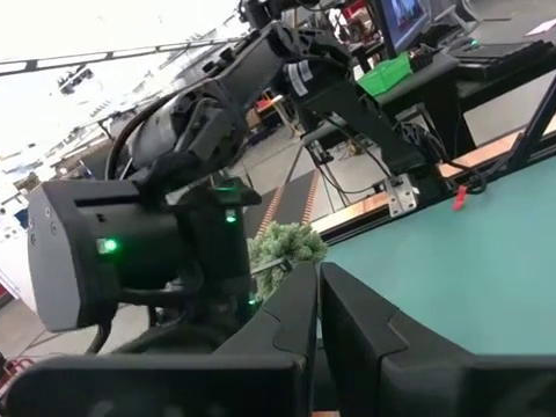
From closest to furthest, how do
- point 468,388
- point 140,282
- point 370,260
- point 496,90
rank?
point 468,388 → point 140,282 → point 370,260 → point 496,90

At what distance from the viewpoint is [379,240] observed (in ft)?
2.233

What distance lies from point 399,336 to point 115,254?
0.166 meters

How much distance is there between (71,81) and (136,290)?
4.865m

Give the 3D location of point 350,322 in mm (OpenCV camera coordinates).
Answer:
(14, 22, 72)

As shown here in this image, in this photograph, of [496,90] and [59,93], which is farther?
[59,93]

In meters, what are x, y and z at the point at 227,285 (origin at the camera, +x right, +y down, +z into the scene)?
(-0.033, 0.050, 0.244)

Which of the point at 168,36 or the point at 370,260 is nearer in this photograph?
the point at 370,260

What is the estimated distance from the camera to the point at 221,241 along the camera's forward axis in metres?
0.243

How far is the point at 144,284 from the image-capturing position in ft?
0.669

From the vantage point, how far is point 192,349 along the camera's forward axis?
0.228 m

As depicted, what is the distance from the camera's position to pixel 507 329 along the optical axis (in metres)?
0.391

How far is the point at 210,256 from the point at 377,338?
186 mm

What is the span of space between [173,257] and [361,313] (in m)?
0.166

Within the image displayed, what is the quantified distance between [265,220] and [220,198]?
3.197 meters

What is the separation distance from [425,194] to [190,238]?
0.553 metres

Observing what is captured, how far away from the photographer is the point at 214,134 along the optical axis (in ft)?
0.815

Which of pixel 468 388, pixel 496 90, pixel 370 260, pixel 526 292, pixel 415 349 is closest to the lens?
pixel 468 388

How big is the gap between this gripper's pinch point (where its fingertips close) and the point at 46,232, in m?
0.158

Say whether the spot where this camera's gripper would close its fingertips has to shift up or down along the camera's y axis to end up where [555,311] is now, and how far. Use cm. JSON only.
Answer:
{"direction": "down", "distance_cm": 8.6}

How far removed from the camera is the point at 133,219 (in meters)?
0.212

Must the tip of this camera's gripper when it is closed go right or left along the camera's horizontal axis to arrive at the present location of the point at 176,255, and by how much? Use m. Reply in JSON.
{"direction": "left", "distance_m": 0.071}

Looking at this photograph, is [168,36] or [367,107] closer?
[367,107]

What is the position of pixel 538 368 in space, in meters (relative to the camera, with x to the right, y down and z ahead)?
(0.024, 0.015, 0.034)

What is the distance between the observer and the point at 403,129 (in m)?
0.596

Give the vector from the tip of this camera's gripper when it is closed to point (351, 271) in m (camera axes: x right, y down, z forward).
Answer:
(0.115, 0.089, 0.534)

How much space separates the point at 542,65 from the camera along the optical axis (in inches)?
34.07
